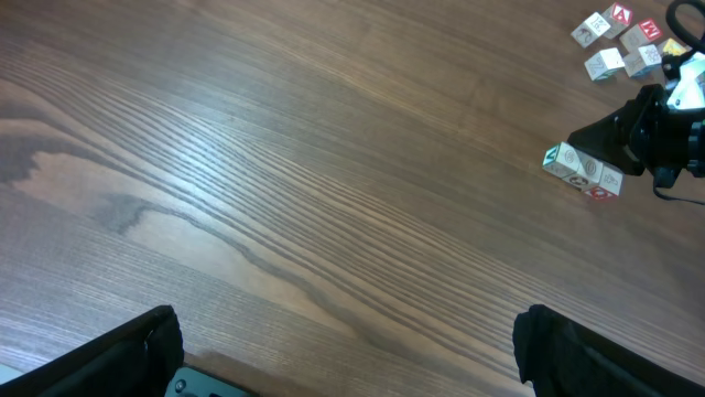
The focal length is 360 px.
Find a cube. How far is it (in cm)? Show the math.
Location: (606, 62)
Edges: (598, 52), (610, 75)
Size in pixels = sqrt((610 - 598)^2 + (75 - 52)^2) = 26 px
Physical size ≈ 3.7 cm
Depth = focal length * physical size / size in pixels = 360 * 3.7 / 26 = 51.2 cm
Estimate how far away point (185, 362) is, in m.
0.35
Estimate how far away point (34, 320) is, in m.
0.34
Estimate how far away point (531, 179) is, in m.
0.46
